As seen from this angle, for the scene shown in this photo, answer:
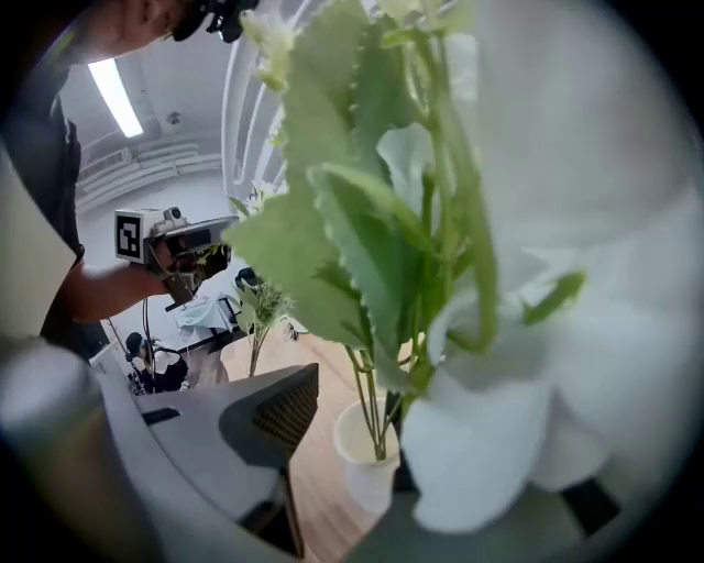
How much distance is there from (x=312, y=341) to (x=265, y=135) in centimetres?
131.4

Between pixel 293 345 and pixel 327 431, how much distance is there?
0.313 metres

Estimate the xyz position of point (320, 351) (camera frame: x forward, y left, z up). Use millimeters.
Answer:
(483, 96, -217)

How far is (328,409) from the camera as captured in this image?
1.074 feet

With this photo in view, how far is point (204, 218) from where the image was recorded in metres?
1.717

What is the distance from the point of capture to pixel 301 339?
0.554 metres

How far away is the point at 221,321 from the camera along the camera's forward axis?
5.476ft

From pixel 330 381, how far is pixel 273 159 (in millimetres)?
1716

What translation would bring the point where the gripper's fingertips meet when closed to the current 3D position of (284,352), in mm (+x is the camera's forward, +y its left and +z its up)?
(417, 226, -194)

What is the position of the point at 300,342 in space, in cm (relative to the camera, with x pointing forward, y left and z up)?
(54.3, 17.7, -21.5)

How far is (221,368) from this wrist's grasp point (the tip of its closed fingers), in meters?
2.187

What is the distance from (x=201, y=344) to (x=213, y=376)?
0.677 meters

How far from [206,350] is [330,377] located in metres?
2.440

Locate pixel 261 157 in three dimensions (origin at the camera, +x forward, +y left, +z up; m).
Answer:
(1.120, 0.771, 1.047)

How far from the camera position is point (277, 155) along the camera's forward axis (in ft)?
3.856

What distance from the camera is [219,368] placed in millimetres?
1453

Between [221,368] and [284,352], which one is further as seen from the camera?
[221,368]

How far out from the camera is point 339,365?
42.2cm

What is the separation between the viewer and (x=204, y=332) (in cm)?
170.3

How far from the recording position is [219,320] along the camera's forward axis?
165.1 centimetres
